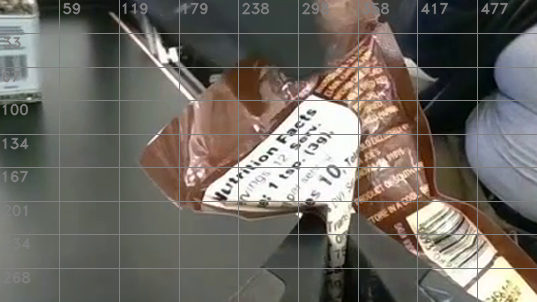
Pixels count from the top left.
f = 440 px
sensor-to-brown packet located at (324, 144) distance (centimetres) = 10
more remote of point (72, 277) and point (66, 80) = point (66, 80)
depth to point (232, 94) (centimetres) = 10
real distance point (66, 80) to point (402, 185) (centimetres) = 35
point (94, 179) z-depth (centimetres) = 31
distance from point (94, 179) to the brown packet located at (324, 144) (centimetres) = 25
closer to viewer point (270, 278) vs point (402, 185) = point (270, 278)
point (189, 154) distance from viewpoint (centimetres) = 10
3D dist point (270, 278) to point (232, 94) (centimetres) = 5
